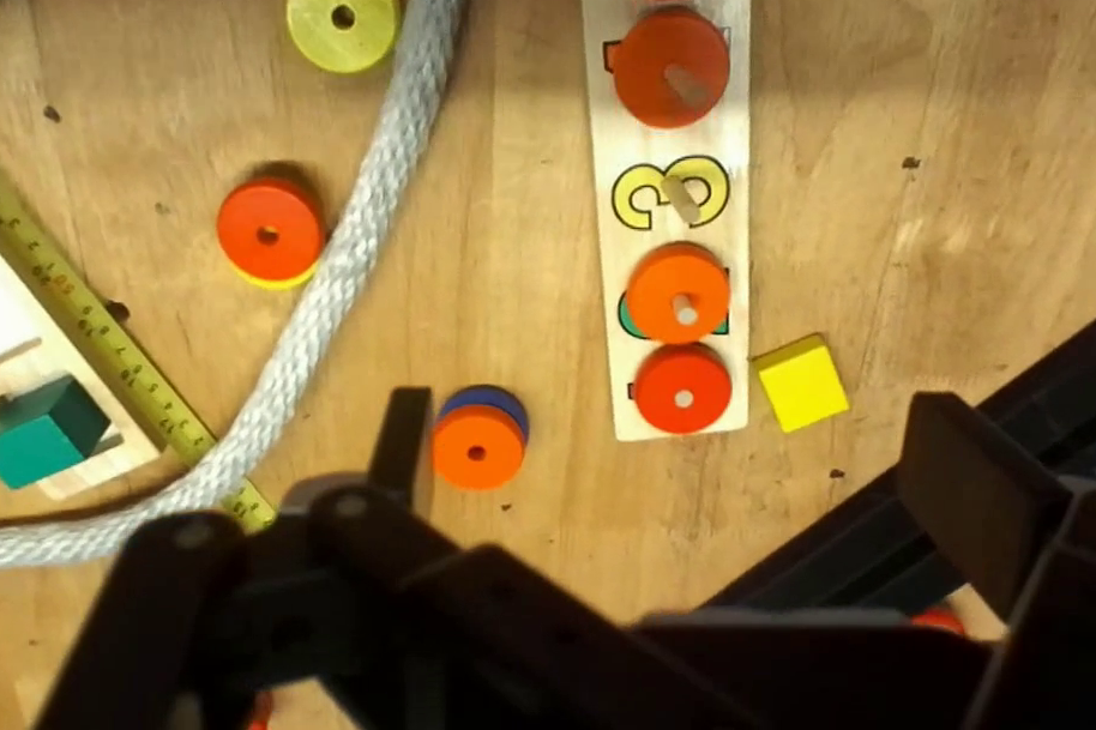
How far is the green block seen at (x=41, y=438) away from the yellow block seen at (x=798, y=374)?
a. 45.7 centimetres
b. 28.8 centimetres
b. 28.8 centimetres
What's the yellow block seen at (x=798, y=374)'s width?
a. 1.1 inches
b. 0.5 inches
a. 1.1 inches
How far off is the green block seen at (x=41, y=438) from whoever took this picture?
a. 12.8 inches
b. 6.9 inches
a. 12.8 inches
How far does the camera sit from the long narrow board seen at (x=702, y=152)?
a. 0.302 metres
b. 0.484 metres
a. 0.302 metres
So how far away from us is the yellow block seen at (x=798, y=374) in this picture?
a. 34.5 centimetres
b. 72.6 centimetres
a. 34.5 centimetres
